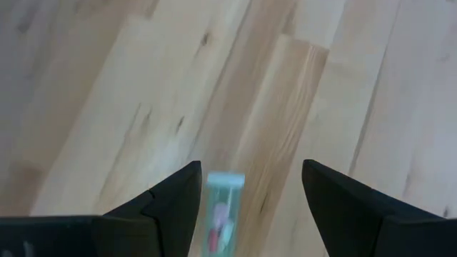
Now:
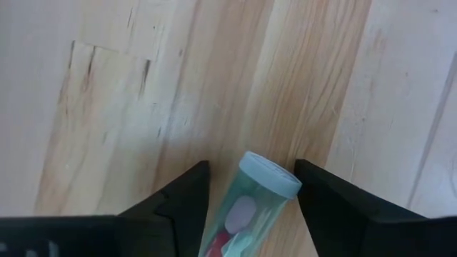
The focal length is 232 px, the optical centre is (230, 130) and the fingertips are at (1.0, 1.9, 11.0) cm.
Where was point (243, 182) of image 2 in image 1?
[217, 193]
